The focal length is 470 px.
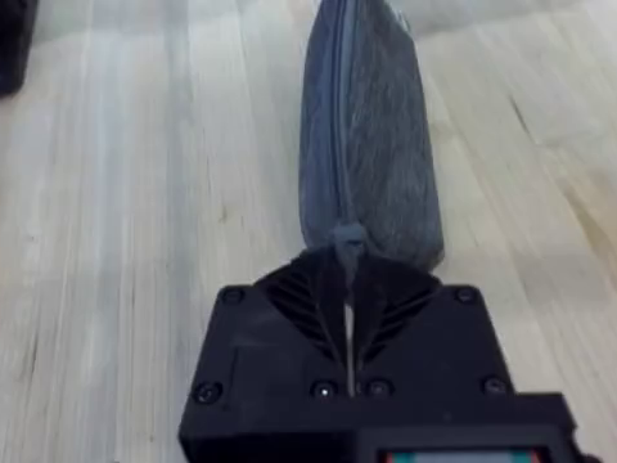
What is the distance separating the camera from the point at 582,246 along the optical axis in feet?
0.844

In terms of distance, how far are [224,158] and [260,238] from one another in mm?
74

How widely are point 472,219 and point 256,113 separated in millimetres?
179

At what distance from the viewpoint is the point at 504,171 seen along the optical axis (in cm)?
29.0

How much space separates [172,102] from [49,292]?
0.166 metres

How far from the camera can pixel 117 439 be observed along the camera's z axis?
263mm

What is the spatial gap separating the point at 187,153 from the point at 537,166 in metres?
0.243

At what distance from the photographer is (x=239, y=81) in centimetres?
37.8

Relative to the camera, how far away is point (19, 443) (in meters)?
0.273

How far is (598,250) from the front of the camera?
254 millimetres

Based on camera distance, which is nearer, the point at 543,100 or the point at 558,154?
the point at 558,154

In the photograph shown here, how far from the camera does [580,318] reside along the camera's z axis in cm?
24.0

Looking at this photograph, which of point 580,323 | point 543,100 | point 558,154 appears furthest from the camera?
point 543,100

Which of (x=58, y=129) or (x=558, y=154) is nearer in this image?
(x=558, y=154)

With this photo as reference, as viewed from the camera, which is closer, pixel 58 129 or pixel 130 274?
pixel 130 274

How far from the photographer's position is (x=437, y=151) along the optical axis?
0.308 meters

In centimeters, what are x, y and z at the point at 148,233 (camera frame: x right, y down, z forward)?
(-10.6, 0.1, 32.5)

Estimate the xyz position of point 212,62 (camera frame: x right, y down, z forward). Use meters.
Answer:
(-0.079, -0.140, 0.395)

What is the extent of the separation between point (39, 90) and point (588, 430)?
18.46 inches

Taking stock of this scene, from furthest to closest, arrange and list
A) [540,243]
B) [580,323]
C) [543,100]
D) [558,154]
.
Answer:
[543,100], [558,154], [540,243], [580,323]

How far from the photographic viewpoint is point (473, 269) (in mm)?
265

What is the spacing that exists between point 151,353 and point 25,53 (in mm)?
325

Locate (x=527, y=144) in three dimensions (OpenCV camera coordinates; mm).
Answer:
(143, -57, 296)
